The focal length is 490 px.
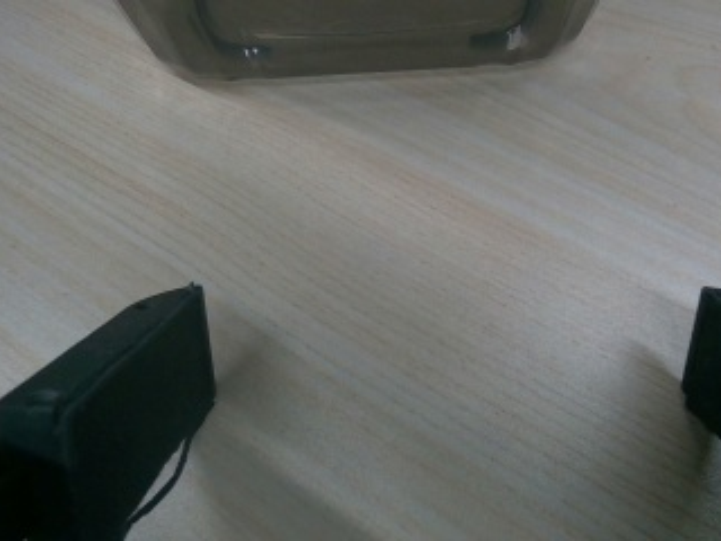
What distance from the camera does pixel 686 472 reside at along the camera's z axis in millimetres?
85

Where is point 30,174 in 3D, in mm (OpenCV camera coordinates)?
(-82, -24, 130)

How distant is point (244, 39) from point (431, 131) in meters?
0.054

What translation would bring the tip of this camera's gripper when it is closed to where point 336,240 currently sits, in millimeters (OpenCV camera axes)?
(-24, -13, 3)

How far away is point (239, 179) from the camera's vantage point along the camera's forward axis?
12.4cm

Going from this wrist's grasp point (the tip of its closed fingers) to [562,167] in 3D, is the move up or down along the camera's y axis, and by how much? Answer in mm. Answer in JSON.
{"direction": "up", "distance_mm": 32}

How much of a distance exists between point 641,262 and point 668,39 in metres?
0.078

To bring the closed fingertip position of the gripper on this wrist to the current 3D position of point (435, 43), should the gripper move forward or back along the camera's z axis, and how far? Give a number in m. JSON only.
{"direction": "forward", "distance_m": 0.027}

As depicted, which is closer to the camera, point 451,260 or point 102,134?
point 451,260

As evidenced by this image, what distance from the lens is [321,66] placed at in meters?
0.137

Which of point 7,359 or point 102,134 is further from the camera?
point 102,134

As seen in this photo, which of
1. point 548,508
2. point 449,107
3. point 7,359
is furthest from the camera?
point 449,107

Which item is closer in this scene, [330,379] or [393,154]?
[330,379]

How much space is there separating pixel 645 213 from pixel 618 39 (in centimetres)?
6.1

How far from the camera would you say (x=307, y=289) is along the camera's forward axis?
0.357ft

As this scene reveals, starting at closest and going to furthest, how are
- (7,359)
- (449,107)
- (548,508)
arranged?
(548,508) → (7,359) → (449,107)

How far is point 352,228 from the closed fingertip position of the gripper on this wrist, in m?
0.026

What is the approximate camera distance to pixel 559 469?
0.288 ft

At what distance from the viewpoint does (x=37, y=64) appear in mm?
148

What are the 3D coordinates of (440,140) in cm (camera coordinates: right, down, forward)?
(2.1, -3.3, 12.5)

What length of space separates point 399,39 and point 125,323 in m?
0.108

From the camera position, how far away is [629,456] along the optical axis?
8.8cm

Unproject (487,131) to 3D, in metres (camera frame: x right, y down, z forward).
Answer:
(0.033, -0.036, 0.125)

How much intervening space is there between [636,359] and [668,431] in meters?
0.015

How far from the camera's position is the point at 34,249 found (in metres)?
0.119

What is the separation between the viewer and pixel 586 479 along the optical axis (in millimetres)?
87

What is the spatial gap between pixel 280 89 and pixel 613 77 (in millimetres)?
93
